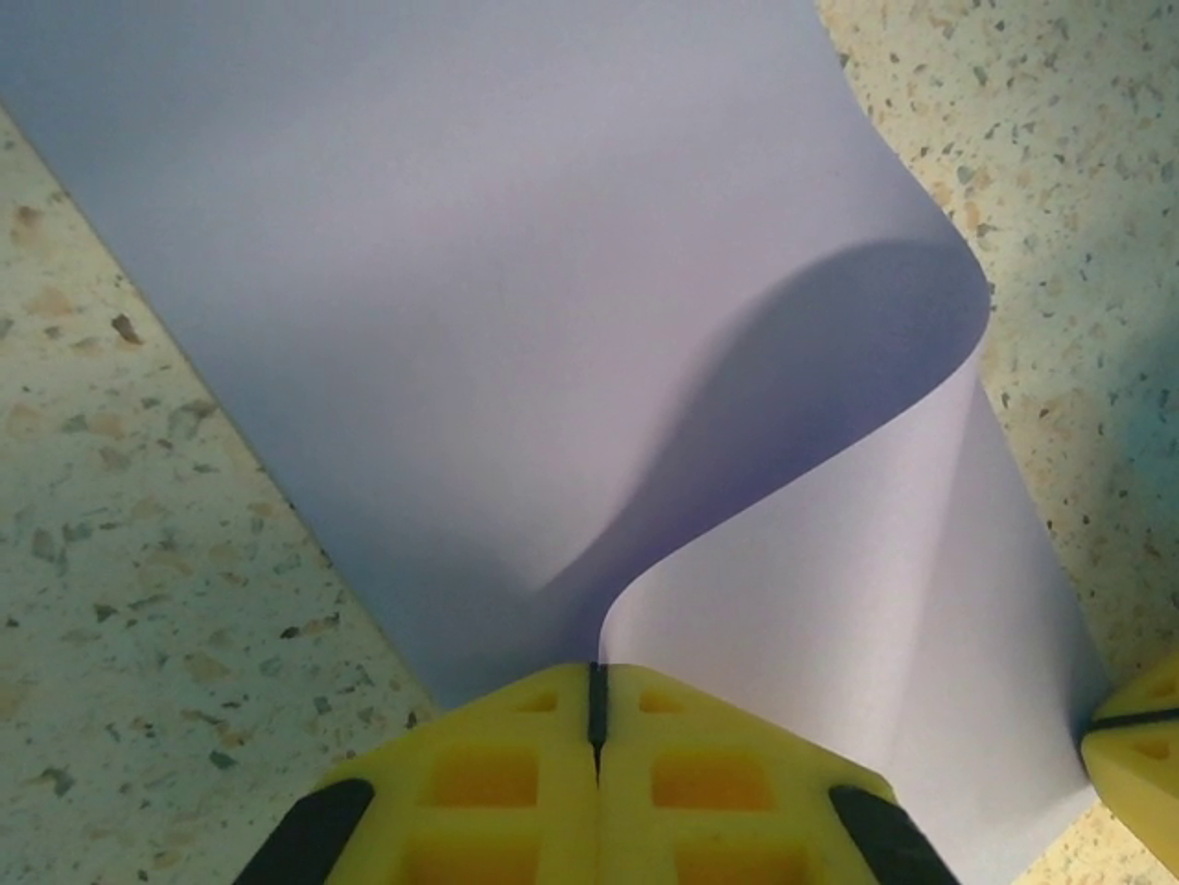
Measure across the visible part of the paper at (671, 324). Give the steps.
True size ≈ 10.1 cm
Endpoints: (337, 565), (898, 162)
Size in pixels = sqrt((898 - 337)^2 + (565 - 162)^2) = 691 px
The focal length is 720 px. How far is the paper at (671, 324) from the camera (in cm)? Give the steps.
Depth = focal length * true size / size in pixels = 720 * 10.1 / 691 = 10.5 cm
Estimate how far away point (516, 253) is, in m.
0.094
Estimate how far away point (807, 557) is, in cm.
11.0
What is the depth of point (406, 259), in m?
0.090
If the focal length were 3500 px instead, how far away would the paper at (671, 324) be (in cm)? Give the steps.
Depth = focal length * true size / size in pixels = 3500 * 10.1 / 691 = 51.2 cm
